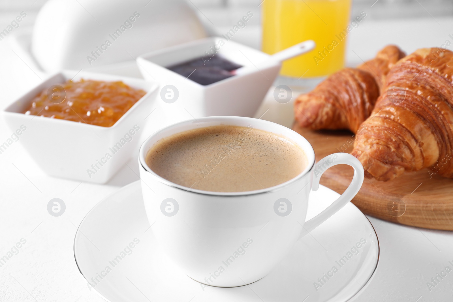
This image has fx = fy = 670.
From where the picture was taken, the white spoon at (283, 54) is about 48.9 centimeters away.
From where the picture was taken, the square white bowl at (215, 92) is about 44.9 centimeters away.
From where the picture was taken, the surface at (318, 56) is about 54.2 centimeters away.
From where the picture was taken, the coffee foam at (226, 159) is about 34.5 centimeters away.
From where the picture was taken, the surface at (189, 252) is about 32.7 centimeters away.
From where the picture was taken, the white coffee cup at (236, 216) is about 31.3 centimeters away.
